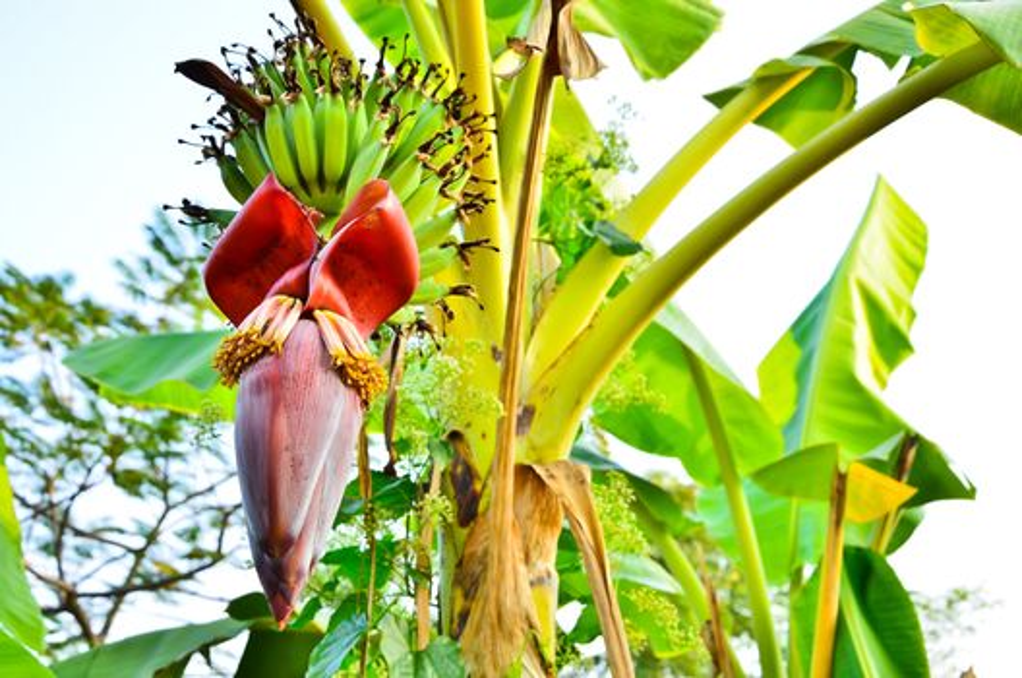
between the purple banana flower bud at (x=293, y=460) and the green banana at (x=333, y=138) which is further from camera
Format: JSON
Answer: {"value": "green banana"}
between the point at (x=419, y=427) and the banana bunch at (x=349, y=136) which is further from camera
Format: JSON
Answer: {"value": "point at (x=419, y=427)"}
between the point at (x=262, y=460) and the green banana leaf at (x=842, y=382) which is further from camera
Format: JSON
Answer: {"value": "green banana leaf at (x=842, y=382)"}
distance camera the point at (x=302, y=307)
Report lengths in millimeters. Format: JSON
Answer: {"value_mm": 1655}
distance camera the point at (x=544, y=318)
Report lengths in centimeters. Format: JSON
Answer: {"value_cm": 264.7}
